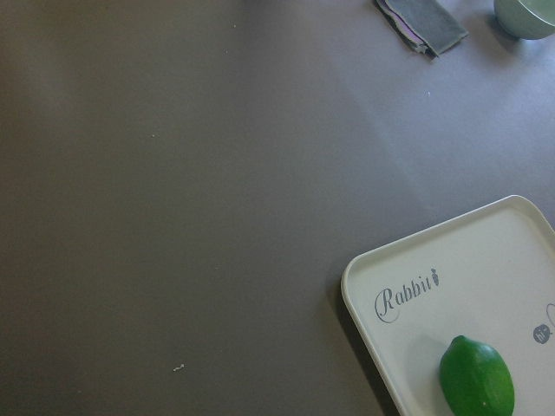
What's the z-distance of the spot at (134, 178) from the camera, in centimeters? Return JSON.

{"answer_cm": 32.8}

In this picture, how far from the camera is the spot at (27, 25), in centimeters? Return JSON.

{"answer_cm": 35.8}

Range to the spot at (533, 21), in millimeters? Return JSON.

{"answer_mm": 654}

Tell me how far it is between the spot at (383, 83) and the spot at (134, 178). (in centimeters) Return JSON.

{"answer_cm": 33.3}

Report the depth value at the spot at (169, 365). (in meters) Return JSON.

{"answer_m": 0.275}

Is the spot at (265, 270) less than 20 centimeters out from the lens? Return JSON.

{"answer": false}

